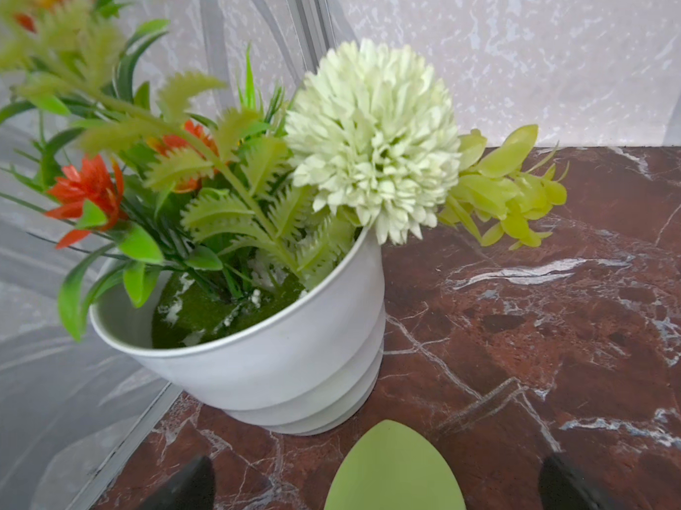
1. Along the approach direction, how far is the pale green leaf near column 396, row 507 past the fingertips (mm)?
Around 40 mm
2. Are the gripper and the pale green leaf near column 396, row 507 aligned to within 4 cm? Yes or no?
No
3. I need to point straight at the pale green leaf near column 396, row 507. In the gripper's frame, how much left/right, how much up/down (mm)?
Right by 10 mm; down by 78 mm
